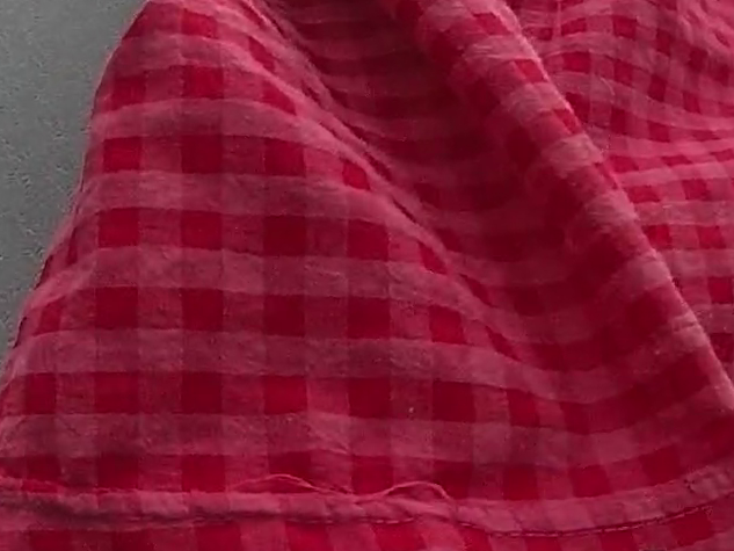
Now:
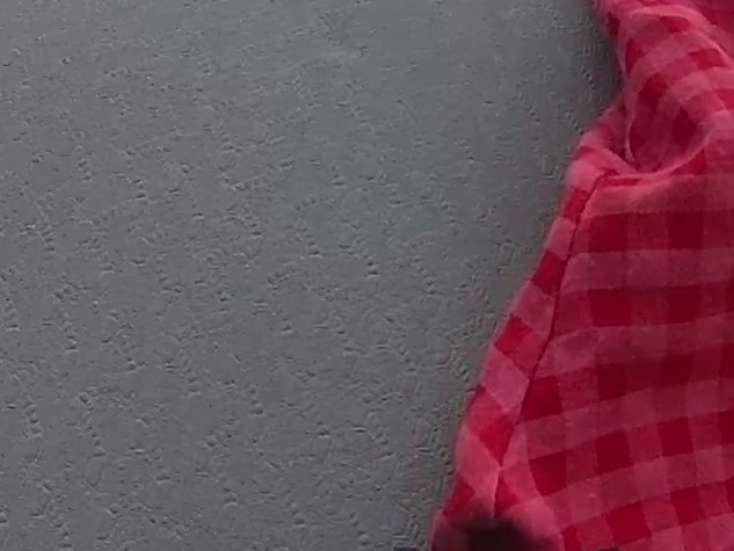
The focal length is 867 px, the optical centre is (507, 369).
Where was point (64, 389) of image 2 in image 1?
hidden
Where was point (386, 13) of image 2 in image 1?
hidden
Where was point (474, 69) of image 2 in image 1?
hidden
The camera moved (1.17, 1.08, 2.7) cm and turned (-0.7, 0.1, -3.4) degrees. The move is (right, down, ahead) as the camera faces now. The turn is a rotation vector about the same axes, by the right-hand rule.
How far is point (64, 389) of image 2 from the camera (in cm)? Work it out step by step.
In image 1: hidden, so can't triangulate
Depth by eye: about 14.9 cm
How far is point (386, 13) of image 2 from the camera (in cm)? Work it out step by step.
In image 1: hidden, so can't triangulate
Depth by eye: about 20.9 cm
